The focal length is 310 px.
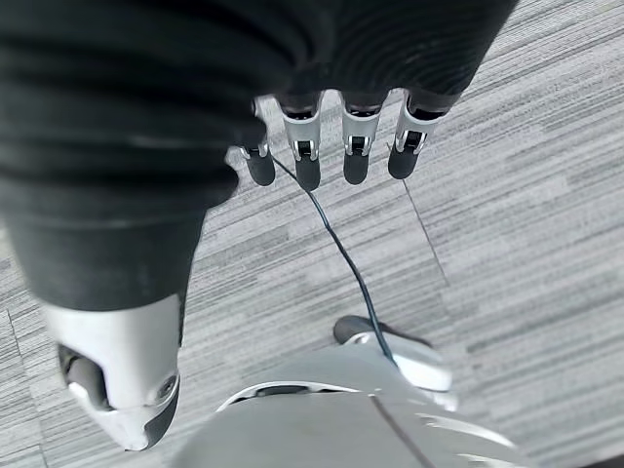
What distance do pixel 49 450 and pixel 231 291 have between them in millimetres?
527

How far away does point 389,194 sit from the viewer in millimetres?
555

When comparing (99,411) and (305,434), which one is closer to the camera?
(99,411)

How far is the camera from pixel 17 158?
4.3 cm

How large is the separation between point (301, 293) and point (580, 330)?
47.7 centimetres

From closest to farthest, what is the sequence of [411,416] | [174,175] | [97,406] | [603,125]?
[174,175], [97,406], [411,416], [603,125]

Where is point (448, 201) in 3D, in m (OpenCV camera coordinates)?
(0.263, -0.083, 0.540)

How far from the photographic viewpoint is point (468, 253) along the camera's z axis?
1.760ft

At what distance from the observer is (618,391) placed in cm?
51.1

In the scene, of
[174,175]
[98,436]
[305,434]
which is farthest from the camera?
[98,436]

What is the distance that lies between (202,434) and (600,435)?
714 millimetres

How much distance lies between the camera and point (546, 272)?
523mm

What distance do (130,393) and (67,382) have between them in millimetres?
15

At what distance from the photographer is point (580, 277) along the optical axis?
1.698 ft

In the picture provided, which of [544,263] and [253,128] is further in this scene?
[544,263]

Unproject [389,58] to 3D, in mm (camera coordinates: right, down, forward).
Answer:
(19, -40, 65)

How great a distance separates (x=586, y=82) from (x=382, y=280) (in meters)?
0.477

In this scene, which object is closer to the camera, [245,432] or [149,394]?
[149,394]

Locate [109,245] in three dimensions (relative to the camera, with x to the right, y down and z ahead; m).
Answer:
(-0.031, -0.001, 0.051)

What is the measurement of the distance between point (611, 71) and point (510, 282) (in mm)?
394

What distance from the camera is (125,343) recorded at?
70mm

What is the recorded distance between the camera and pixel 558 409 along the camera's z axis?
0.523 metres

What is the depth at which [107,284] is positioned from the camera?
57mm
